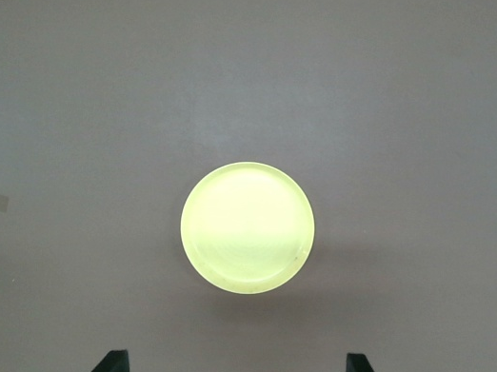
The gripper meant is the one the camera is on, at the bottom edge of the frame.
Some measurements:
How far does the TCP still need to travel forward to reach the level of the smooth yellow plate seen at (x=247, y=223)?
a) 791 millimeters
b) 172 millimeters
c) 80 millimeters
d) 369 millimeters
=> d
In the camera on the hand, the smooth yellow plate is how much up or down from the gripper center line?
a) up: 23 millimeters
b) down: 23 millimeters
=> a
